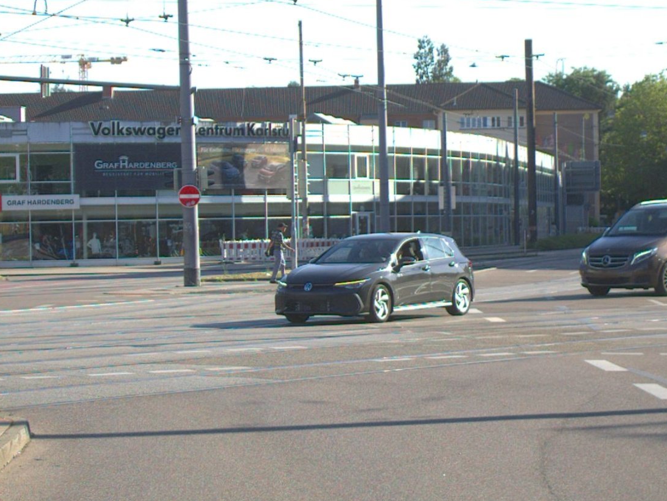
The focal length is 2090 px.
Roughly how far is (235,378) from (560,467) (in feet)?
24.6

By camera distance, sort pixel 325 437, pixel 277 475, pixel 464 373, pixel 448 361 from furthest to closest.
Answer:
pixel 448 361, pixel 464 373, pixel 325 437, pixel 277 475

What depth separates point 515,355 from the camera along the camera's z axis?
24.8 m

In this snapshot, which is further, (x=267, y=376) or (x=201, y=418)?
(x=267, y=376)

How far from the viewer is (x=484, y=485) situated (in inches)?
521

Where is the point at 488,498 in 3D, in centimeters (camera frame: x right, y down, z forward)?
(93, 147, 1251)

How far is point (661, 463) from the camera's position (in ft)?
48.3

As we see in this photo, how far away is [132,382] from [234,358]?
3986 mm

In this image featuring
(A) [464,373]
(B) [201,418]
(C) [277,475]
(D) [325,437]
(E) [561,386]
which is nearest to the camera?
(C) [277,475]

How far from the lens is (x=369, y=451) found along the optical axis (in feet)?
49.7

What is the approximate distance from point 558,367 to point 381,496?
10.4m

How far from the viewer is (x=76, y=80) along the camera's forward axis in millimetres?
56911

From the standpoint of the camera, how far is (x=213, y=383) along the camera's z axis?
2100 cm

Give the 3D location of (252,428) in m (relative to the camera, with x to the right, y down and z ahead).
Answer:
(-0.65, 1.41, 16.67)

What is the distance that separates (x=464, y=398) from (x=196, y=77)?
37.4 metres

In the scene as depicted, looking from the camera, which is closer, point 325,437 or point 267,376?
point 325,437

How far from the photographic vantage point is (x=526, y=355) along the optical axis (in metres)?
24.7

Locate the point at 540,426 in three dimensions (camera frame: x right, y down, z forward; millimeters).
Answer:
(1688, 1421, 17060)

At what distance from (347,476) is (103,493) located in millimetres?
1935

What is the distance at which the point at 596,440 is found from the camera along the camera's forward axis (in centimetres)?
1610

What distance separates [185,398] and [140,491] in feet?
21.3

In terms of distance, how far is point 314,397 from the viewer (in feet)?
64.3

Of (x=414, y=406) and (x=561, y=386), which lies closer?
(x=414, y=406)
